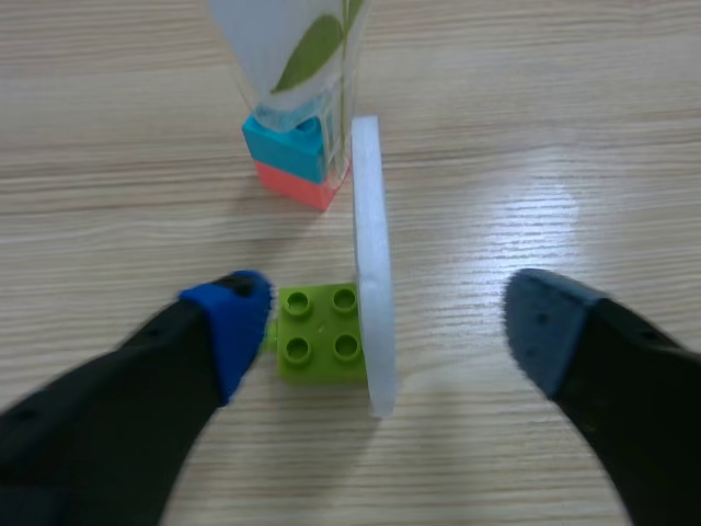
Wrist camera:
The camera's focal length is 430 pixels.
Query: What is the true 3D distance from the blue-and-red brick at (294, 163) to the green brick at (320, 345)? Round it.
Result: 0.07 m
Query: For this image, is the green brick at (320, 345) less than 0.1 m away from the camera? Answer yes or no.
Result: no
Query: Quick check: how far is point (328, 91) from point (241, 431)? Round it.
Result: 0.12 m
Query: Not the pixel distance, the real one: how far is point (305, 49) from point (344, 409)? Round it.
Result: 0.12 m
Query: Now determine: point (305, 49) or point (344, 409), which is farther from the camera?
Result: point (344, 409)
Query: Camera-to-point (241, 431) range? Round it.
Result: 0.16 m
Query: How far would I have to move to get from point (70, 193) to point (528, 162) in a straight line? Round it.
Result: 0.21 m
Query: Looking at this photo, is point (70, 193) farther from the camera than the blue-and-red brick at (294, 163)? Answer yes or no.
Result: yes
